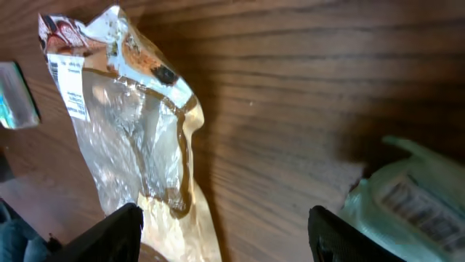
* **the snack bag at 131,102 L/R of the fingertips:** left
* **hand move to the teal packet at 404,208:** right: 6.2 cm; up: 1.1 cm; back: 0.7 cm
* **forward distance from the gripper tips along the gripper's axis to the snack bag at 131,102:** 5.6 cm
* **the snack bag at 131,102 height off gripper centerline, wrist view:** up: 3.0 cm
